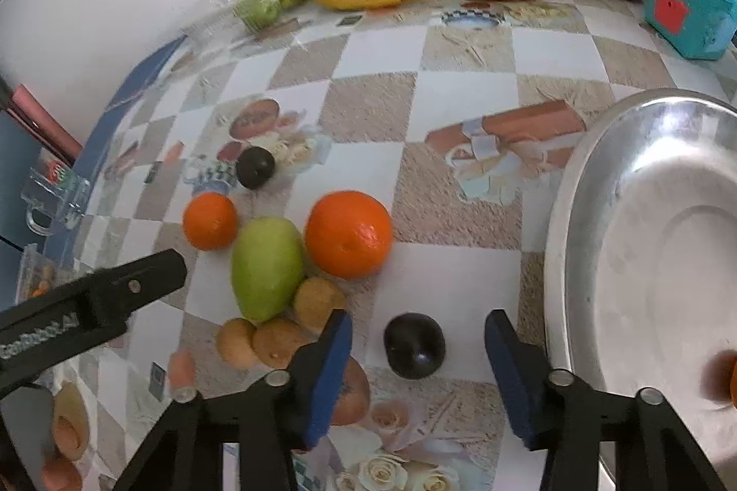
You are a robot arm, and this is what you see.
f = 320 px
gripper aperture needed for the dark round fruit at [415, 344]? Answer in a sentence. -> From the image, the width of the dark round fruit at [415, 344] is estimated at 0.023 metres.
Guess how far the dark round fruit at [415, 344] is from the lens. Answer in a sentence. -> In camera coordinates, the dark round fruit at [415, 344] has a depth of 0.116 metres.
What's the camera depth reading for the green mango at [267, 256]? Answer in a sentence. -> From the viewpoint of this photo, the green mango at [267, 256] is 0.130 metres away.
